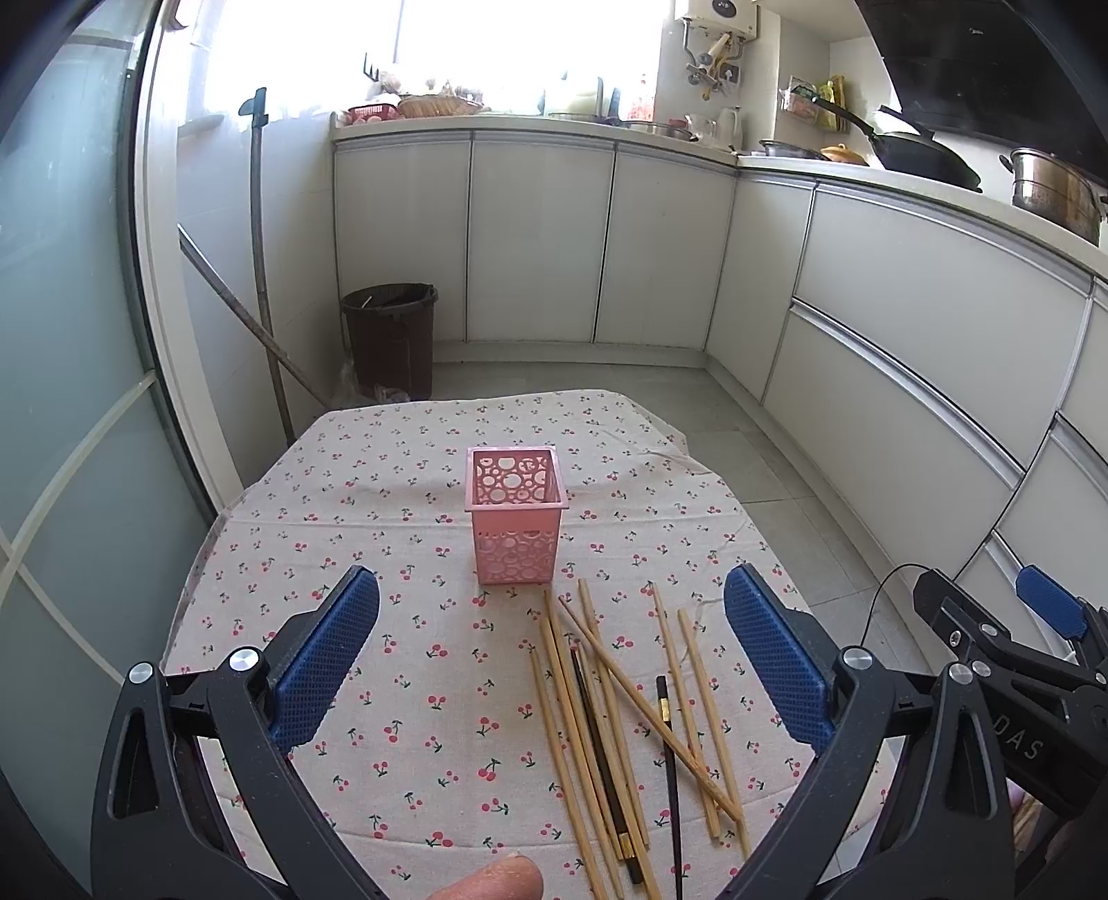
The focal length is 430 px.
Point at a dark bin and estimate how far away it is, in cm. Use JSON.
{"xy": [390, 320], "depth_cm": 91.7}
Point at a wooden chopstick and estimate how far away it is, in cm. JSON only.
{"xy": [683, 617], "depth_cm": 34.4}
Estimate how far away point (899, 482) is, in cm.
61.4
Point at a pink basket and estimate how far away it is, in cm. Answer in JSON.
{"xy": [513, 542], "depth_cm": 33.6}
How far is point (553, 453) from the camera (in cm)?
36.2
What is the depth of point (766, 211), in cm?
94.0
